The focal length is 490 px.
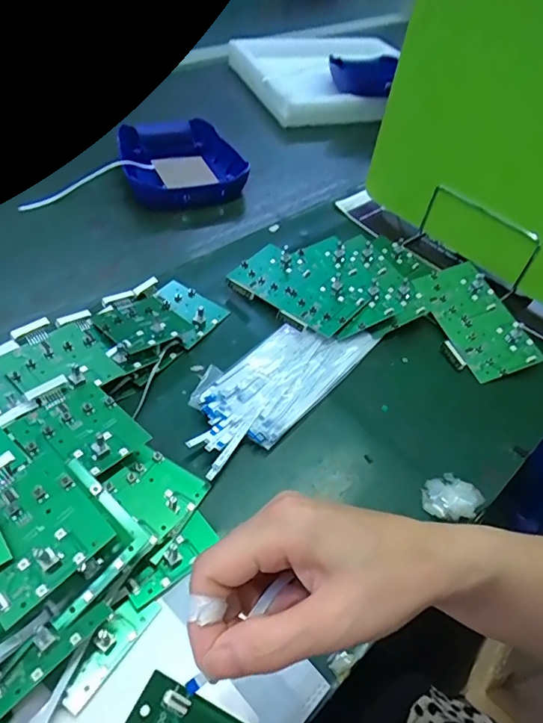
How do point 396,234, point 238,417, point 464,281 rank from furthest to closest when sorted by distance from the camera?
point 396,234
point 464,281
point 238,417

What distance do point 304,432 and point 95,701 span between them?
0.25 m

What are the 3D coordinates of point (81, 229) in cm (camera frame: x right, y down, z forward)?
(-24.8, -17.3, 64.7)

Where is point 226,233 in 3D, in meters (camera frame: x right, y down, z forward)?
(-0.062, -0.175, 0.674)

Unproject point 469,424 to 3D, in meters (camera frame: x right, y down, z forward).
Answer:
(0.195, 0.062, 0.487)

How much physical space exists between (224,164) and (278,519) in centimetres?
69.3

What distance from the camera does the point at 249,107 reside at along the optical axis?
1.04m

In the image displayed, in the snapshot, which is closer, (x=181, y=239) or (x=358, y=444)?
(x=358, y=444)

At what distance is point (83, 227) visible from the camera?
0.65 meters

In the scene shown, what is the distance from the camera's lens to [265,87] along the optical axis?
0.98m

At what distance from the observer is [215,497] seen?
0.41 meters

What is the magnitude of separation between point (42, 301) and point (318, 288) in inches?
12.25

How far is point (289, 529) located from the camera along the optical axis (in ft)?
0.67

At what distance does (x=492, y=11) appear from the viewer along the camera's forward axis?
0.45 m

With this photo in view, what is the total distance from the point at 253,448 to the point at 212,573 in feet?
0.78

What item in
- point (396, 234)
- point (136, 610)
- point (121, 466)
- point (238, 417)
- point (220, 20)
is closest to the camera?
point (136, 610)

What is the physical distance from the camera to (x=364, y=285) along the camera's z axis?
570 mm

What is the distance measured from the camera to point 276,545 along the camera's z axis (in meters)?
0.20

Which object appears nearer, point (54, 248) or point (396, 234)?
point (54, 248)

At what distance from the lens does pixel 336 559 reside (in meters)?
0.20

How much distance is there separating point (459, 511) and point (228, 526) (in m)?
0.18

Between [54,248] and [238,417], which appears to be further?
[54,248]

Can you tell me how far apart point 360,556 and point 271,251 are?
0.47 metres
